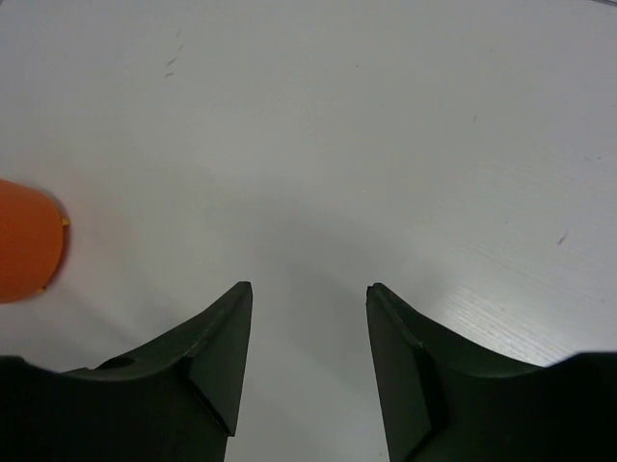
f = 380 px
- less depth (pixel (148,140) vs pixel (396,226)): pixel (396,226)
- less depth (pixel (495,282) vs pixel (222,176)): pixel (495,282)
- less depth (pixel (349,419) vs pixel (93,349)): pixel (349,419)
- pixel (237,17) distance to camera: 45.2 cm
- pixel (495,282) to pixel (349,419) straight line: 17.9 cm
- est. distance pixel (148,140) to pixel (237,17): 18.2 cm
